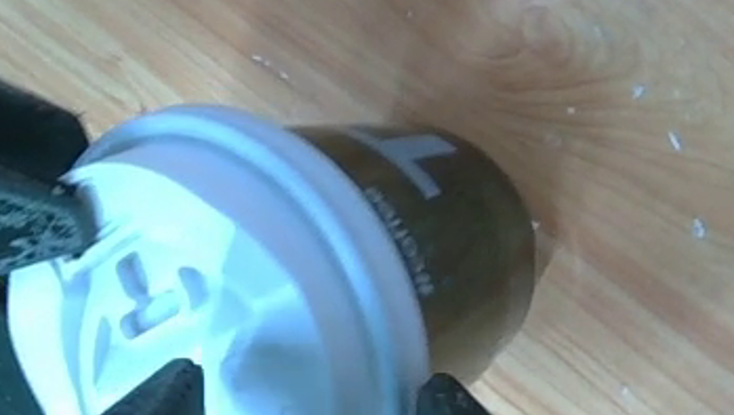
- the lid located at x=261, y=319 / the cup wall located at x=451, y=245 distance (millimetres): 55
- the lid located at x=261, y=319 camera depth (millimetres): 142
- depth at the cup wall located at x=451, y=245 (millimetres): 185
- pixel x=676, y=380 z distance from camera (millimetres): 224
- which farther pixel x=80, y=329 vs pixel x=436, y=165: pixel x=436, y=165
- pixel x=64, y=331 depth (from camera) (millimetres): 163
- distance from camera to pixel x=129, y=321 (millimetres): 156
